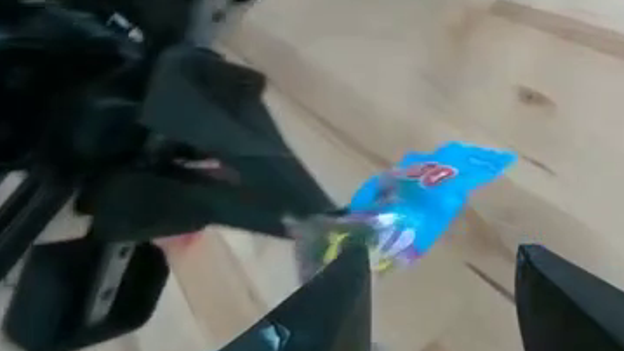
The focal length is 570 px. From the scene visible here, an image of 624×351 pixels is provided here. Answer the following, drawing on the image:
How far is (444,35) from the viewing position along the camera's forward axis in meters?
0.335

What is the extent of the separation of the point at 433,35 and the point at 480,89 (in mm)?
65

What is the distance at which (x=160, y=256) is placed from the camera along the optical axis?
10.78 inches

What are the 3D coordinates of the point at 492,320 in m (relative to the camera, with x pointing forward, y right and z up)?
(0.224, 0.074, -0.060)

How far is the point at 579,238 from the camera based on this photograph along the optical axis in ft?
0.705

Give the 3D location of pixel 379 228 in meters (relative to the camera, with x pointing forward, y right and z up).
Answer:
(0.169, 0.021, -0.016)

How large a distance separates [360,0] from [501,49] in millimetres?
150

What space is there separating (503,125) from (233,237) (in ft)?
0.618

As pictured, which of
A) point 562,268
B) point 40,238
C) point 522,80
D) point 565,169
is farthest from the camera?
point 40,238

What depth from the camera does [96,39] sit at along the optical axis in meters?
0.216

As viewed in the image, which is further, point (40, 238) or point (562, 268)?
point (40, 238)

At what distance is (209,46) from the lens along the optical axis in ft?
0.744

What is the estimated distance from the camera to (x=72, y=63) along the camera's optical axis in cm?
21.1

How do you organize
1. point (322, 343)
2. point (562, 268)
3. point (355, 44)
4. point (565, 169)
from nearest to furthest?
point (322, 343)
point (562, 268)
point (565, 169)
point (355, 44)

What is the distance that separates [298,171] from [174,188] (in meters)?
0.044

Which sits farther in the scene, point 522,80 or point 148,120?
point 522,80

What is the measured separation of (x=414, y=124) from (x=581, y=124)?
0.098m

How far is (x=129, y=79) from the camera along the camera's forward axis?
21.8 centimetres

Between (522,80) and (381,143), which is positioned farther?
(381,143)

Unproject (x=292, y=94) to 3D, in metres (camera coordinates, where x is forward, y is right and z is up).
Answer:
(0.416, -0.012, 0.058)

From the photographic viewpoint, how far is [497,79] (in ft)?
0.946

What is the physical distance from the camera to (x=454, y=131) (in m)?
0.291
